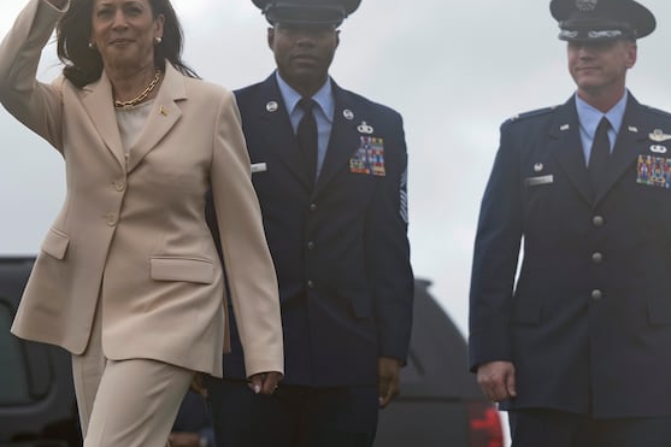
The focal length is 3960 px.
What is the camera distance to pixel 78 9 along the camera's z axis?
11770mm

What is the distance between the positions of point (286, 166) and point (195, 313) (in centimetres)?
223

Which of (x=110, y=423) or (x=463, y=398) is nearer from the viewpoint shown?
(x=110, y=423)

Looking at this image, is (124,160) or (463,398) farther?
(463,398)

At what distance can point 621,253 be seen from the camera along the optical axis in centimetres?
1366

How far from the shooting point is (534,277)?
13.8m

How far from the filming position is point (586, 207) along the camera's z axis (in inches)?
541

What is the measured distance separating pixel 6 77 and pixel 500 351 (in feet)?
9.49

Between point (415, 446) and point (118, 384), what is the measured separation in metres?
5.91

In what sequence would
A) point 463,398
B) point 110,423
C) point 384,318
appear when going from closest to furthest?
point 110,423 < point 384,318 < point 463,398

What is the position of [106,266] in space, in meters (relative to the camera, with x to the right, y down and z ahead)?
(-0.66, 0.12, 11.37)

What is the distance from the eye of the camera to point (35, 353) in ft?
57.0

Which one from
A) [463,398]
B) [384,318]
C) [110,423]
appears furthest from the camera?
[463,398]

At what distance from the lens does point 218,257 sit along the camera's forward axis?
11.9 meters

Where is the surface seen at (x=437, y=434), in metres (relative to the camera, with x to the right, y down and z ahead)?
(0.44, 0.90, 16.90)

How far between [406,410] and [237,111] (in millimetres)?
5161

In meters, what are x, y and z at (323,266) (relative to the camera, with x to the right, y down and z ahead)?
(-0.04, 0.15, 13.35)

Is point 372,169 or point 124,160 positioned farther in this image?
point 372,169

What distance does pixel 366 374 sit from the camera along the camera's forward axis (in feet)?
43.6

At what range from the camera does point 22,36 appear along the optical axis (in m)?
11.3

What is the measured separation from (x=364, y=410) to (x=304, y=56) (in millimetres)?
1274

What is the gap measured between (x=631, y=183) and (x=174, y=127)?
8.65 feet

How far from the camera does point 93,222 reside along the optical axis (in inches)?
447
